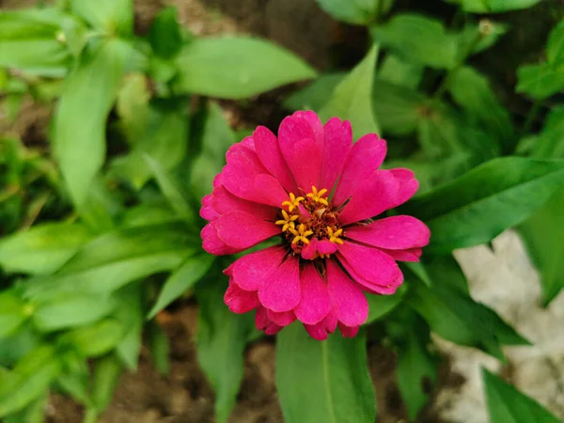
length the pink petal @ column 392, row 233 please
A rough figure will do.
22 mm
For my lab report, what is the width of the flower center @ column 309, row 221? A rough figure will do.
16 mm
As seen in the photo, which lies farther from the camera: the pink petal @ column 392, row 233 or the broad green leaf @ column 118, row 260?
the broad green leaf
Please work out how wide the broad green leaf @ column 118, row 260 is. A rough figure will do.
18 mm
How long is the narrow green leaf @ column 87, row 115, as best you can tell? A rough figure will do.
74 mm
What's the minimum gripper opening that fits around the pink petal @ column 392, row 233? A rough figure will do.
9 mm
